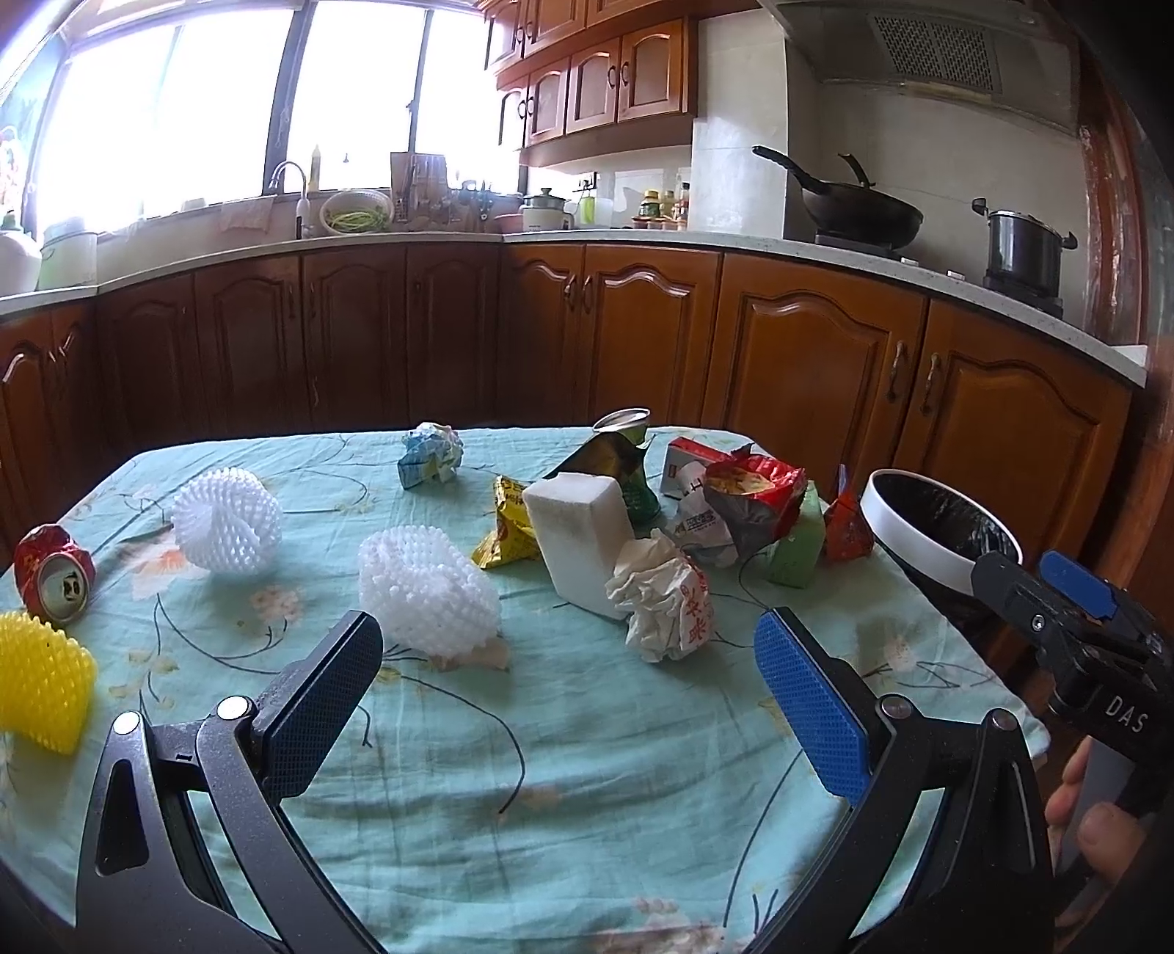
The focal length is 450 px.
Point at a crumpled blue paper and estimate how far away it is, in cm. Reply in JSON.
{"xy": [431, 453], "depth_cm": 36.8}
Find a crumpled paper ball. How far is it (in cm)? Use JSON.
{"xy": [664, 601], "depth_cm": 20.7}
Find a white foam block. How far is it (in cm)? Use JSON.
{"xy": [579, 539], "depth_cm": 23.2}
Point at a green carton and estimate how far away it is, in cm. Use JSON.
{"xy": [799, 539], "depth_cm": 27.5}
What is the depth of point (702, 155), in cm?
108.1
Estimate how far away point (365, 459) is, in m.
0.429
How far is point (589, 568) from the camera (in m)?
0.238
